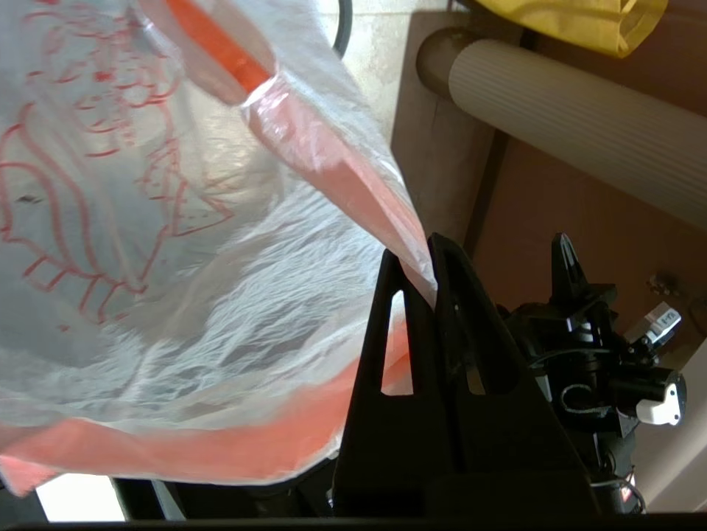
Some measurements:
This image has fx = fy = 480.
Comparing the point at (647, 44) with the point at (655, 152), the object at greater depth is the point at (647, 44).
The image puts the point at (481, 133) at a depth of 1.296 meters.
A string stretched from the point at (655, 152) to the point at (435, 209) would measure 0.678 meters.
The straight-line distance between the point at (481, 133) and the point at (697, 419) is 0.893 meters.
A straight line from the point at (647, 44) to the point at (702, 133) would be 0.351 meters long.
